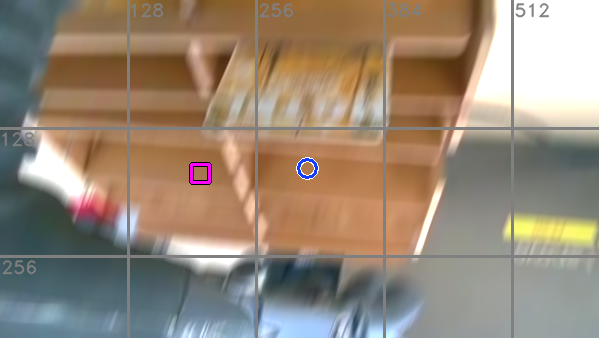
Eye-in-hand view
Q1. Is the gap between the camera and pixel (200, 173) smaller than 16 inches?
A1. yep

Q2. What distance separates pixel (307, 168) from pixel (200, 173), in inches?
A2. 2.5 inches

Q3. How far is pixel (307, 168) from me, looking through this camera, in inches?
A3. 9.5 inches

